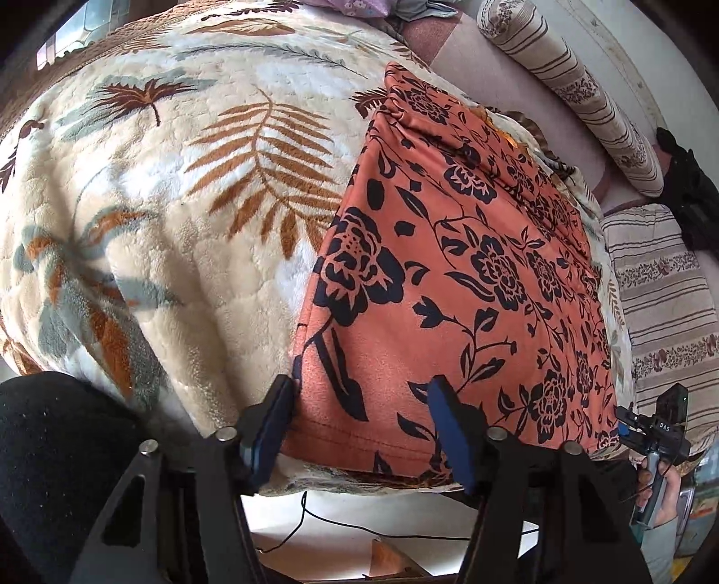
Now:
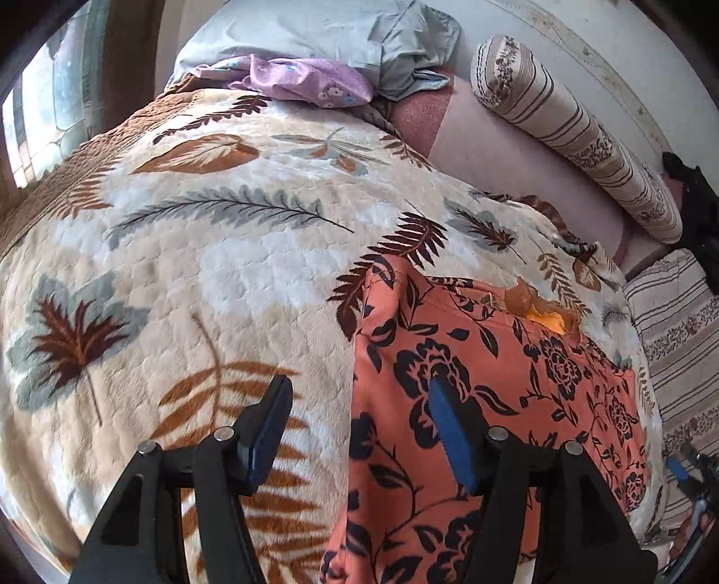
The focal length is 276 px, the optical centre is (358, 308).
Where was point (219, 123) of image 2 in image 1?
[258, 14]
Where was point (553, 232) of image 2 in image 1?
[535, 146]
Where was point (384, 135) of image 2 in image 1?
[395, 42]
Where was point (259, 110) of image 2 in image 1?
[291, 10]
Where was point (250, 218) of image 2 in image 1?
[292, 57]
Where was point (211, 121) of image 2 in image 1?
[251, 12]
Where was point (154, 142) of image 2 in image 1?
[201, 20]
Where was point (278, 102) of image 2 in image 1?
[309, 6]
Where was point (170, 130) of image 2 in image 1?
[215, 14]
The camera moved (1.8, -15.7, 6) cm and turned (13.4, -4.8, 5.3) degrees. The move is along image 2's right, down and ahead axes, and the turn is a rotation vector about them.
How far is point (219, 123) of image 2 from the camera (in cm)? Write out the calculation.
In image 1: (258, 14)
Lens distortion: too large to triangulate
Depth ≈ 32.9 cm
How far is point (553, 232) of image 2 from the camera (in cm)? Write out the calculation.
In image 1: (535, 146)
Lens distortion: too large to triangulate
Depth ≈ 49.7 cm
